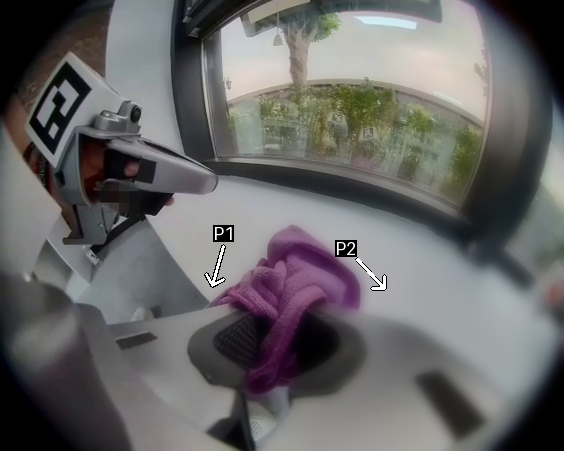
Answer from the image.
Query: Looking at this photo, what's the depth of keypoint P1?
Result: 14.9 cm
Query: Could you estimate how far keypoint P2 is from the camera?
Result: 12.2 cm
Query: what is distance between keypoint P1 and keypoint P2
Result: 20.6 cm
